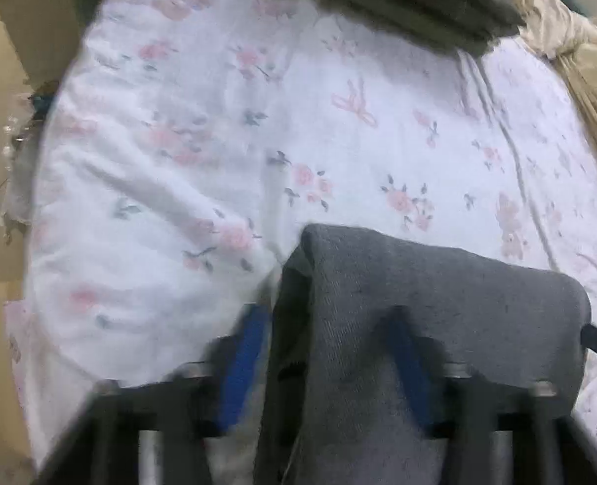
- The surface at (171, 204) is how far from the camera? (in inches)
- 7.1 inches
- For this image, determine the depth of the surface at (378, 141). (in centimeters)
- 24.7 centimeters
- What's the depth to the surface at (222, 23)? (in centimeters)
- 23.2 centimeters
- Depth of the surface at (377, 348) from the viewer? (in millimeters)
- 119 millimeters
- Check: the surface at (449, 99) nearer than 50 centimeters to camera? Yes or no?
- Yes
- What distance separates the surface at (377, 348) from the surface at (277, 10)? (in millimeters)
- 325 millimeters
